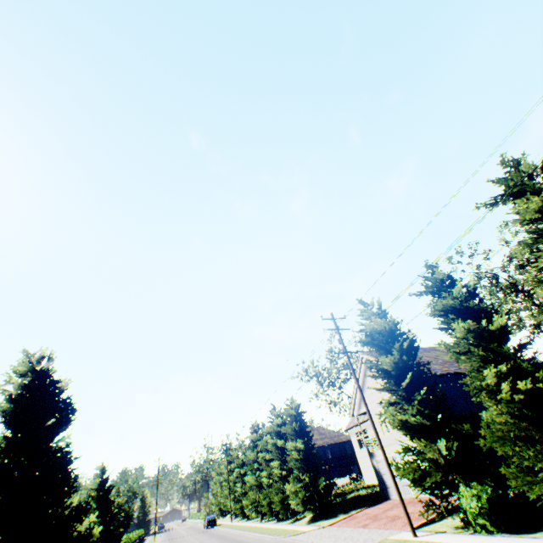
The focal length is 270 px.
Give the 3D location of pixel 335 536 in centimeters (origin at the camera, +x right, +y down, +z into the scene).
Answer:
(392, 1620, 1659)

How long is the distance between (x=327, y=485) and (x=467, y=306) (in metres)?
23.8

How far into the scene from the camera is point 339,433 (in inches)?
2473

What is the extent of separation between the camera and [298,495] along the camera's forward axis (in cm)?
2552

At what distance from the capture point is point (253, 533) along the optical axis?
27.0 meters

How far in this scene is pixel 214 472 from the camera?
243ft

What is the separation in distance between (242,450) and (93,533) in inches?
1509

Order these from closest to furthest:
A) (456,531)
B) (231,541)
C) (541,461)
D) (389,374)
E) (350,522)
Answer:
(541,461)
(456,531)
(389,374)
(350,522)
(231,541)

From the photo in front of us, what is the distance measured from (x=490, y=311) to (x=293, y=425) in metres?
23.5

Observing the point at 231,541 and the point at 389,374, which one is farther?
the point at 231,541

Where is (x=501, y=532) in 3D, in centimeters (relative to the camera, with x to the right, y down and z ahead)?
(864, 982, 1022)

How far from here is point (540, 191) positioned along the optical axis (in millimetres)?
10398

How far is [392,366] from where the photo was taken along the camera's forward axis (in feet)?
52.3

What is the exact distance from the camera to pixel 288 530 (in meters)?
23.1

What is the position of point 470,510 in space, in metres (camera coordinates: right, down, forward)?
(7.98, 9.57, 10.88)

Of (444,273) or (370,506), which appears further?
(370,506)

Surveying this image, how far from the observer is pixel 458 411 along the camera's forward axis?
19719 mm

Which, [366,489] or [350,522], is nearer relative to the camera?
[350,522]

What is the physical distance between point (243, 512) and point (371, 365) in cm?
4492

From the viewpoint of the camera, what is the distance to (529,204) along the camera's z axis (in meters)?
9.77

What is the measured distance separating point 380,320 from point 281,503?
997 inches

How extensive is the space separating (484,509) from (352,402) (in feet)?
53.0

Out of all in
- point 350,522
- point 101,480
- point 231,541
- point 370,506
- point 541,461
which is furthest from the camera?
point 101,480
